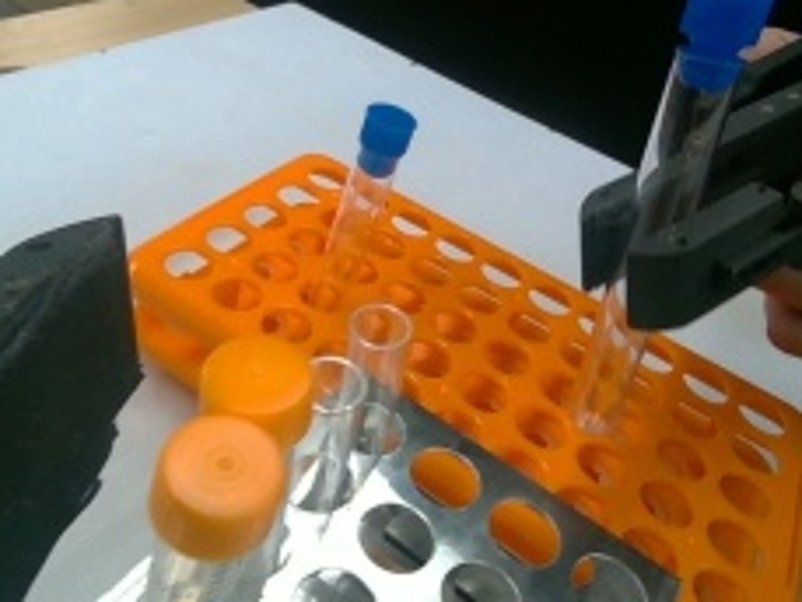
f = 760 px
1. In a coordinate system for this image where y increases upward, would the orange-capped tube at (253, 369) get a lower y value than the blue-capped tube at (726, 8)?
yes
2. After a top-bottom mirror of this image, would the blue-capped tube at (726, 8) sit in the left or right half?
right
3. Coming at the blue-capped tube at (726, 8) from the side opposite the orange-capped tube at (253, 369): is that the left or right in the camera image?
right
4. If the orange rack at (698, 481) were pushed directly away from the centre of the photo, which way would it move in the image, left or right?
right
